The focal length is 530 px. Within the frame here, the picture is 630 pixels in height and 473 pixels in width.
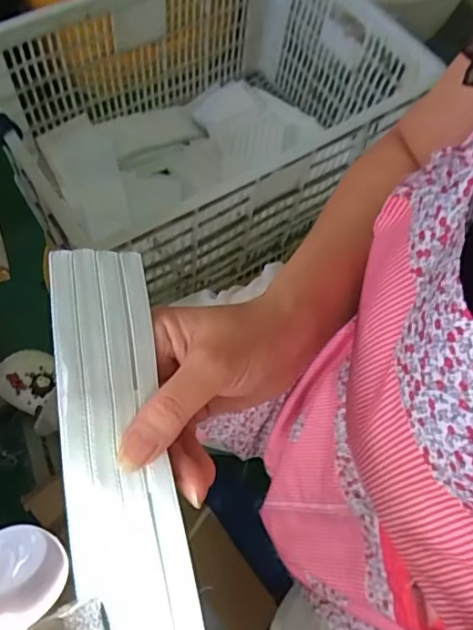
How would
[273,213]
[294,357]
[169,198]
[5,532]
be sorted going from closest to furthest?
1. [5,532]
2. [294,357]
3. [273,213]
4. [169,198]

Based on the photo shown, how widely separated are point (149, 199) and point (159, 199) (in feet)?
0.055

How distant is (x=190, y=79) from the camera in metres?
1.051

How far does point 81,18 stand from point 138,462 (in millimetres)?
795

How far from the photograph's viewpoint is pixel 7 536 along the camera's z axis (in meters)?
0.179

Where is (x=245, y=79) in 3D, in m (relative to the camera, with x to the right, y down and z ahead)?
(0.020, -0.513, 1.130)

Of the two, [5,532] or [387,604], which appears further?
[387,604]

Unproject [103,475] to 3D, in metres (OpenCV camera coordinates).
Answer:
(-0.061, 0.073, 0.249)

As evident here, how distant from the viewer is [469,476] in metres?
0.215

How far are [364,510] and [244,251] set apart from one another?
0.525 m

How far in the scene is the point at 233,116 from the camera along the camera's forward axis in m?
0.990

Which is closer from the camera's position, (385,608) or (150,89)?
(385,608)

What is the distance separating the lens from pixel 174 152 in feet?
3.238

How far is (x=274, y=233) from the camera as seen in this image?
0.899 m

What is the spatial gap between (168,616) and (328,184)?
718mm

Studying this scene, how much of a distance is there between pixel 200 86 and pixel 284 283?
0.890 metres

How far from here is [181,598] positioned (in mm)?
242

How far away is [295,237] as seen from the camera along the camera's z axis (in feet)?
3.181

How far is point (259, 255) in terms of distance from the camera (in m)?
0.945

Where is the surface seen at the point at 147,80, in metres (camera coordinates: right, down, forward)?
(-0.173, -0.454, 0.995)

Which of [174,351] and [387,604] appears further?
[387,604]

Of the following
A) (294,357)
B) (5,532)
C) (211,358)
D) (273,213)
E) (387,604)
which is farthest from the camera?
(273,213)

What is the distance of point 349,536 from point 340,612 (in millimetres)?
101
